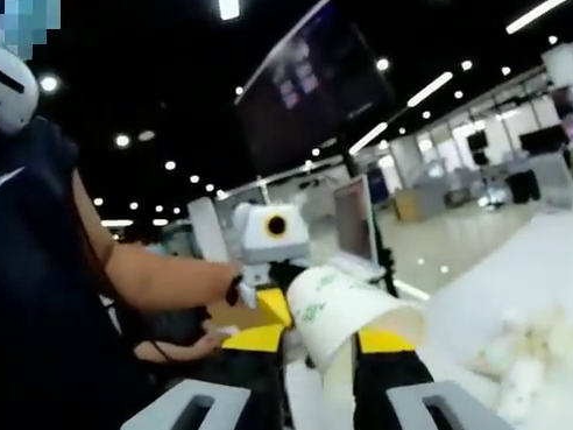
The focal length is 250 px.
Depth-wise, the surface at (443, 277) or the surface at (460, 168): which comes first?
The surface at (443, 277), I think.
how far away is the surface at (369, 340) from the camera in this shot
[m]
0.09 m from the camera.
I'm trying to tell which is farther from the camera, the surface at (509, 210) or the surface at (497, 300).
The surface at (509, 210) is more distant.
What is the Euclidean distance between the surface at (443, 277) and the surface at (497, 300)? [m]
It's about 2.35 m.
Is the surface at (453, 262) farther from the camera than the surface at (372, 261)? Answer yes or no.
Yes.
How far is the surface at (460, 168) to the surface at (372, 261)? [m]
About 4.98 m, straight-line.
